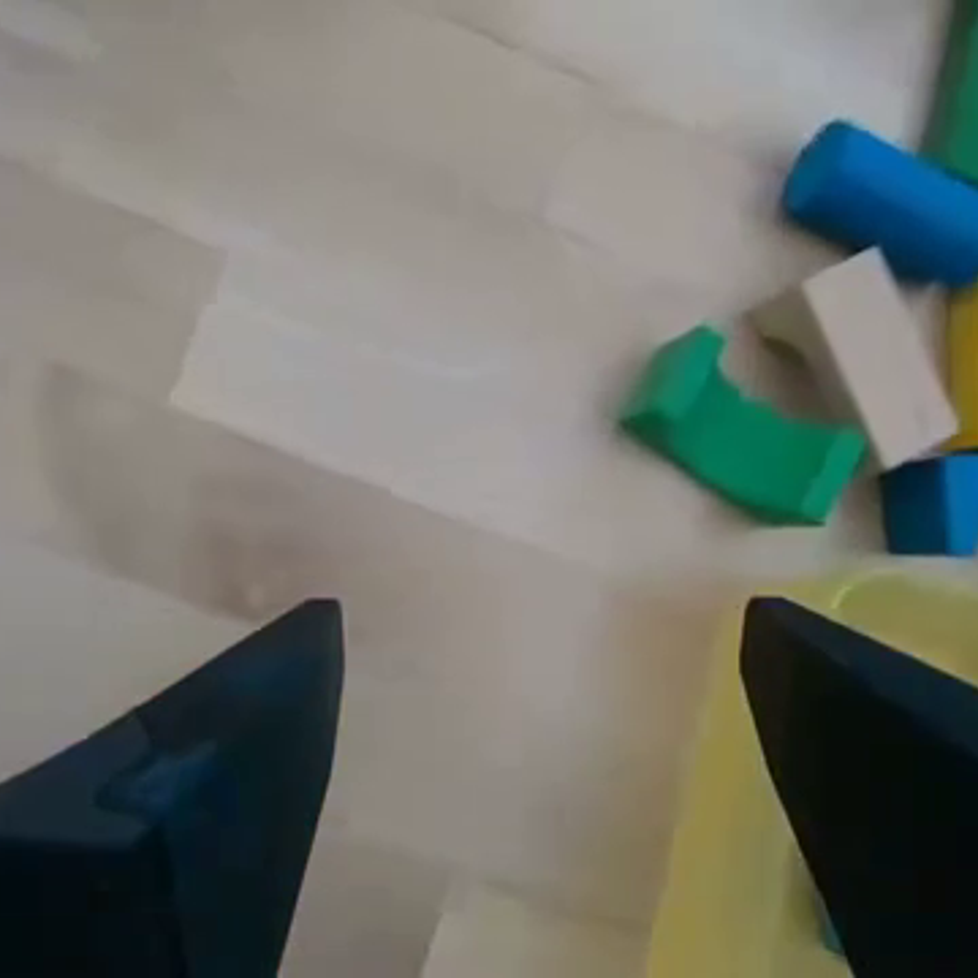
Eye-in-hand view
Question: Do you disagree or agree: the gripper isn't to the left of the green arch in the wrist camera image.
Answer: Disagree

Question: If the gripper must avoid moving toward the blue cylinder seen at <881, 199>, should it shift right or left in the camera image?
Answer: Left

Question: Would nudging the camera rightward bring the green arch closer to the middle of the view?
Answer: Yes

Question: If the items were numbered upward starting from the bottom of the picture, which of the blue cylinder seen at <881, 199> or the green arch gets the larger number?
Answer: The blue cylinder

